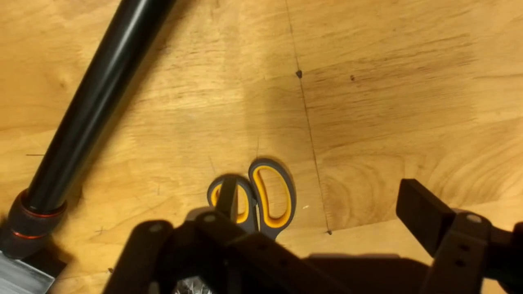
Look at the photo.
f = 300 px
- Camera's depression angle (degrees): 70 degrees
